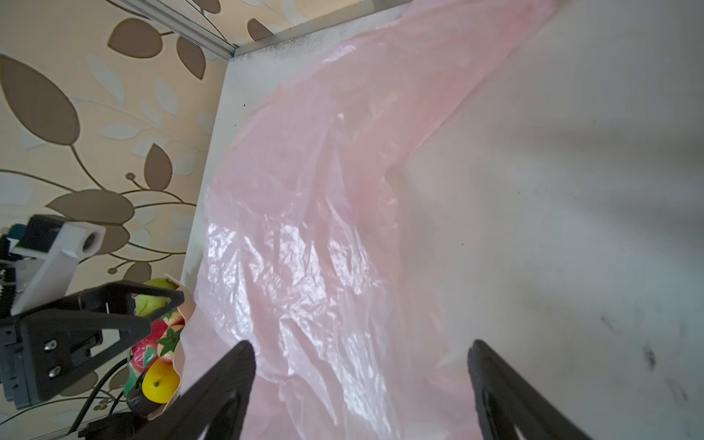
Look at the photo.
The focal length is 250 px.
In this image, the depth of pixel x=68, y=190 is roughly 54.7 cm.
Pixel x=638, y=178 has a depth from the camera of 13.2 cm.
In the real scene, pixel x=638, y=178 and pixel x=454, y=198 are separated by 9.7 cm, point to point.
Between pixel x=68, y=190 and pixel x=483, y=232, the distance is 82.0 cm.
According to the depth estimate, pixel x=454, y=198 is 19.4 cm from the camera.
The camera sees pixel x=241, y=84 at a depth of 48.6 cm.
